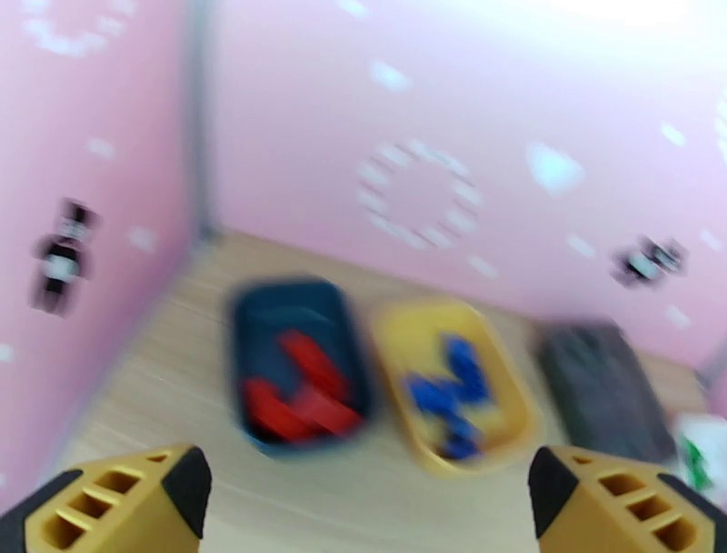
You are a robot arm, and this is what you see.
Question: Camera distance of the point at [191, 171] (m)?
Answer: Looks like 0.588 meters.

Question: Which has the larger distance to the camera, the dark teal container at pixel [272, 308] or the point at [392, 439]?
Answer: Looks like the dark teal container at pixel [272, 308].

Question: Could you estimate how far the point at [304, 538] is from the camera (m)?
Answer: Somewhere near 0.336 meters.

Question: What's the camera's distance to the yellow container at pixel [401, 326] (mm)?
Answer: Around 542 millimeters.

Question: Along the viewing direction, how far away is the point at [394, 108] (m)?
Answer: About 0.486 meters.

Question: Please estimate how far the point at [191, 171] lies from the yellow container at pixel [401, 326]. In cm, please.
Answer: About 43.8 centimeters apart.

